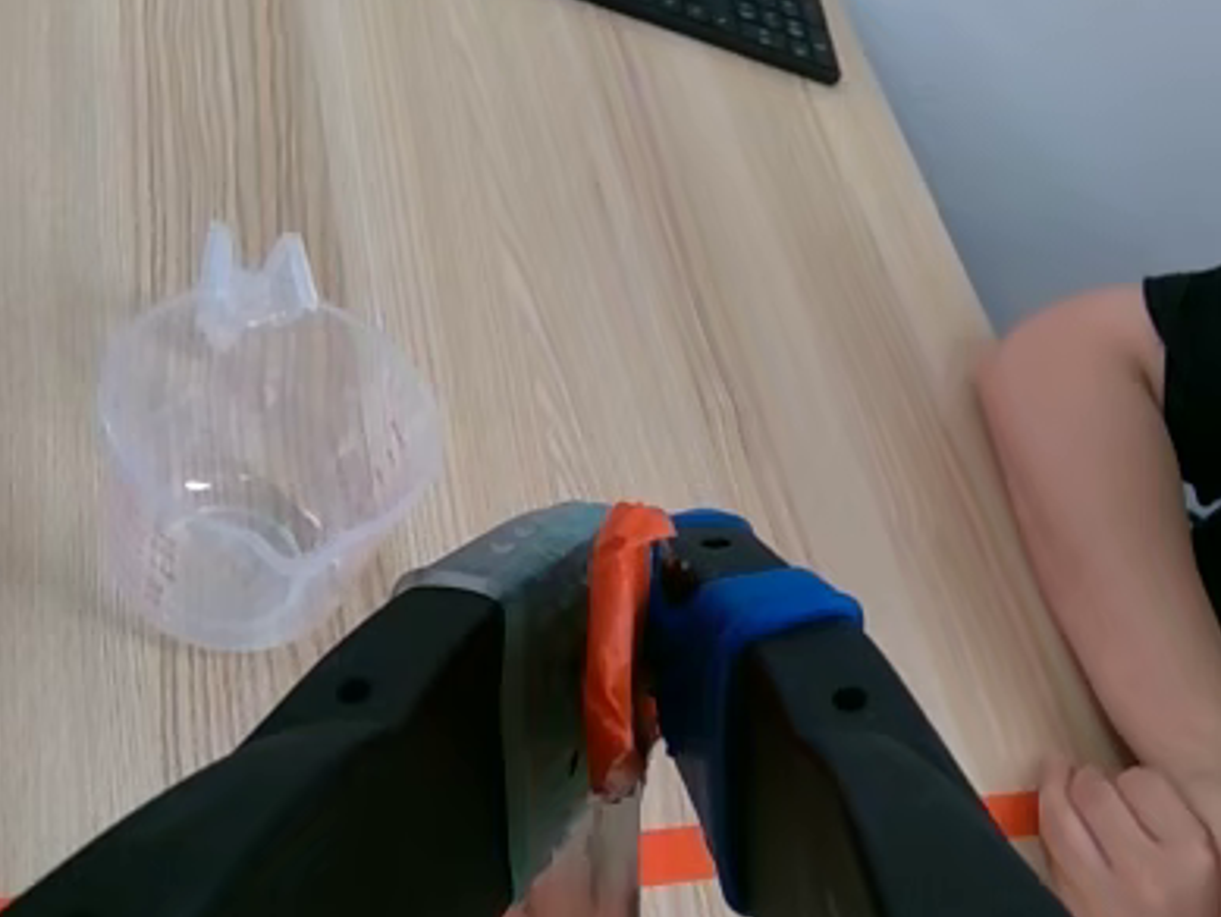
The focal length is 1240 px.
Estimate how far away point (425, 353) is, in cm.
50.6
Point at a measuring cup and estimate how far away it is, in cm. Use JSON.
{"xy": [268, 422], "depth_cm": 41.8}
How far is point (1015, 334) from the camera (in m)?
0.673
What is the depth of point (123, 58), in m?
0.508
